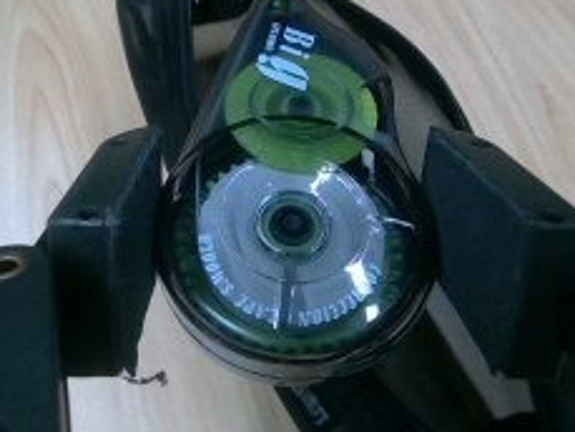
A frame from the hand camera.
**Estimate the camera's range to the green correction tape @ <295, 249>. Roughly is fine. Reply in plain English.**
Along the camera's viewing axis, the green correction tape @ <295, 249> is 8cm out.

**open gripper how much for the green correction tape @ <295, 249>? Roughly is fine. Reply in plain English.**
The span of the green correction tape @ <295, 249> from edge to edge is 4cm.

